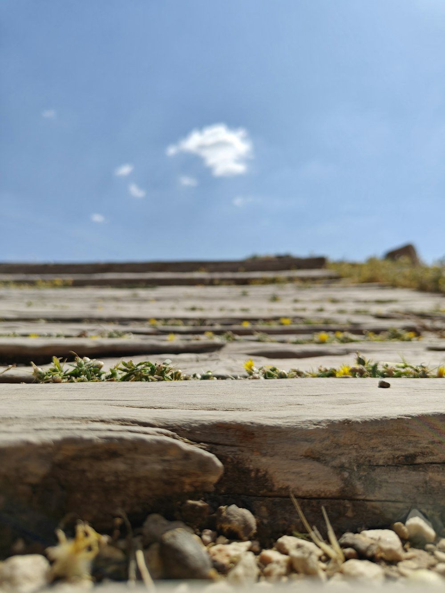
How far back from the brown rock at pixel x=184, y=556 is the dry grass blade at pixel x=317, y=536 along the optical axis?
A. 2.6 cm
B. 4.6 cm
=> B
From the camera, how far is the clump of grass at pixel x=114, y=374?
A. 48.6 cm
B. 103.9 cm
=> A
If you stretched a string from the clump of grass at pixel x=114, y=374 straight to the dry grass blade at pixel x=317, y=536, how long would it be?
A. 48.2 cm
B. 27.7 cm
C. 16.0 cm
=> B
How far apart, point to point, are point x=184, y=504 and the brown rock at pixel x=184, y=556?
A. 3.4 cm
B. 1.6 cm
C. 2.3 cm
D. 4.9 cm
=> D
I want to know how far point x=184, y=504 is from the camera.
A. 30.3 cm
B. 14.2 cm
C. 20.8 cm
=> A
Of point x=329, y=420 and point x=41, y=465, which has the smaller depth?
A. point x=329, y=420
B. point x=41, y=465
=> B
